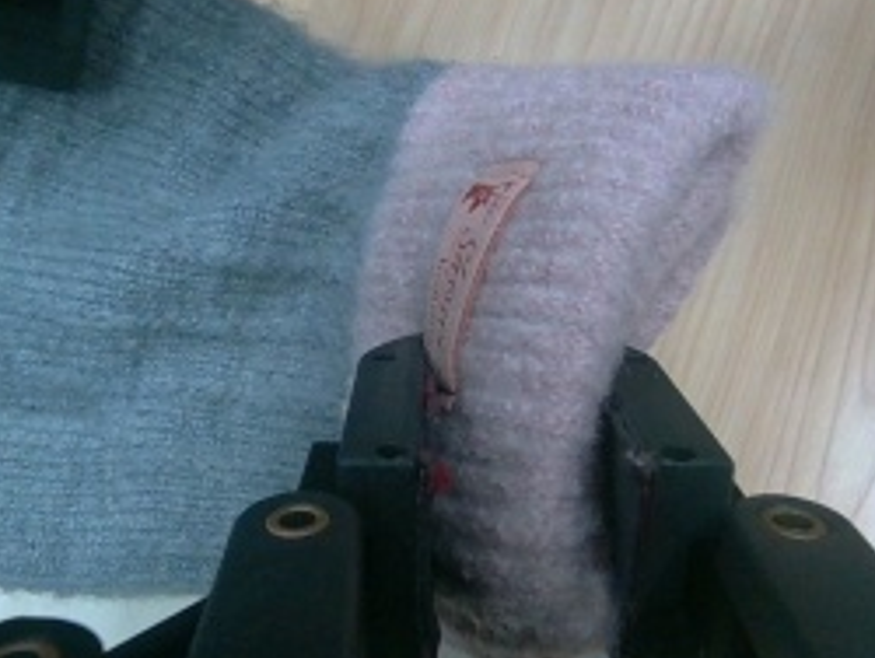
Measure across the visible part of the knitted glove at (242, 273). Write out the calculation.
Actual size ≈ 9.0 cm
Endpoints: (196, 586), (280, 18)
Size in pixels = √((280 - 196)² + (586 - 18)²) = 574 px
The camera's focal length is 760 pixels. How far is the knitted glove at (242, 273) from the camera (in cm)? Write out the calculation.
Distance = focal length × actual size / size in pixels = 760 × 9.0 / 574 = 11.9 cm
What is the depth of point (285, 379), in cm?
12.0
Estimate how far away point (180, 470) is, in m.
0.112
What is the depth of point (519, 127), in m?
0.112
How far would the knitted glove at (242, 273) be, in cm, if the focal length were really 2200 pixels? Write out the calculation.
Distance = focal length × actual size / size in pixels = 2200 × 9.0 / 574 = 34.5 cm
